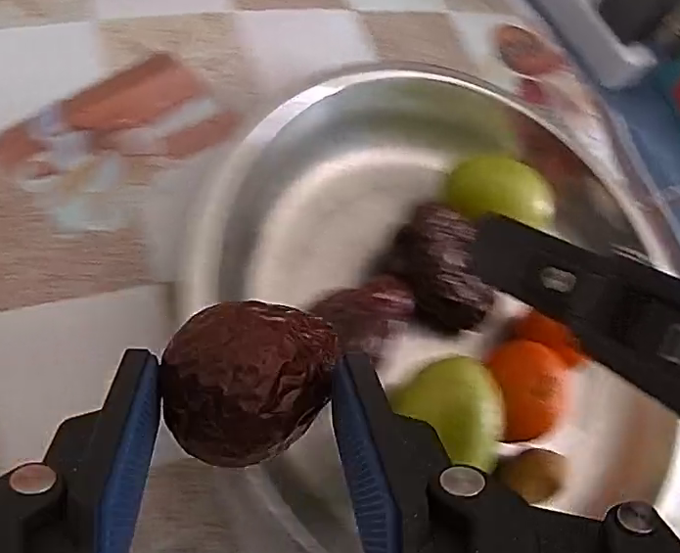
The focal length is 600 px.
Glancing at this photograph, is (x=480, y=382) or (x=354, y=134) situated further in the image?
(x=354, y=134)

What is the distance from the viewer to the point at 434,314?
0.234 metres

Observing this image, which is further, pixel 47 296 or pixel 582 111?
pixel 582 111

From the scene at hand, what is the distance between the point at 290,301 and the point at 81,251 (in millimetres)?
77

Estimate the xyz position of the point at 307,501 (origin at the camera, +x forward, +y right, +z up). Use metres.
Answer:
(0.185, -0.008, -0.073)

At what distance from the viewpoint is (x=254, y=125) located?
20.5 centimetres

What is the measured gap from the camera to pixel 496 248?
15.8 cm

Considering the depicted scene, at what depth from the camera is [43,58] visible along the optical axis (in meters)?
0.210

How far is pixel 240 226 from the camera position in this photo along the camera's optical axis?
0.661 feet

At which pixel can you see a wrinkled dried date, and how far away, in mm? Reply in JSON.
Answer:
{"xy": [245, 381], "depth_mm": 109}

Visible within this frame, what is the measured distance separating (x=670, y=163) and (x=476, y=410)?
274 mm

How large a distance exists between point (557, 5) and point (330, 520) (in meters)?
0.378

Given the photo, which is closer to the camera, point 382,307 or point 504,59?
point 382,307

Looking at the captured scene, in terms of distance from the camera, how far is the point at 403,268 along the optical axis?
0.223 meters

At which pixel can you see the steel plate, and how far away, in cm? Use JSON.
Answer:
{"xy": [308, 126], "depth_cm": 22.5}

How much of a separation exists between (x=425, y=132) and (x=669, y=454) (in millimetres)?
183

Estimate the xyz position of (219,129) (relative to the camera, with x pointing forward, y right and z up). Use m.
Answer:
(0.233, -0.048, 0.059)

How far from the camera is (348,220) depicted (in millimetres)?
243

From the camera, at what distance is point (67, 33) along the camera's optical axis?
0.219 m
